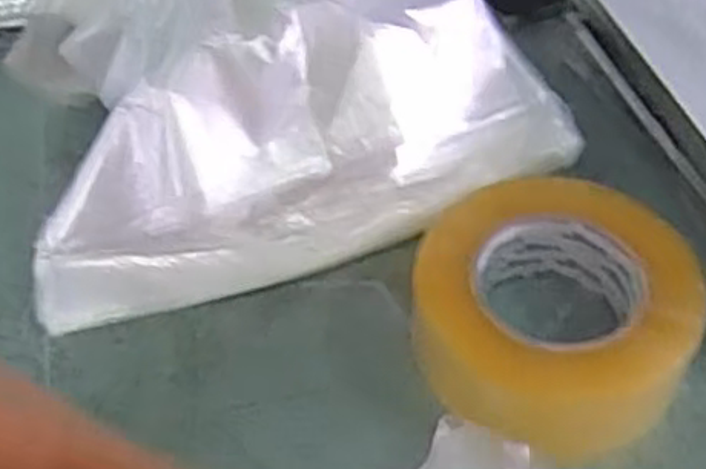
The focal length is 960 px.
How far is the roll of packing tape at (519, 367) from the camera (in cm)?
46.8
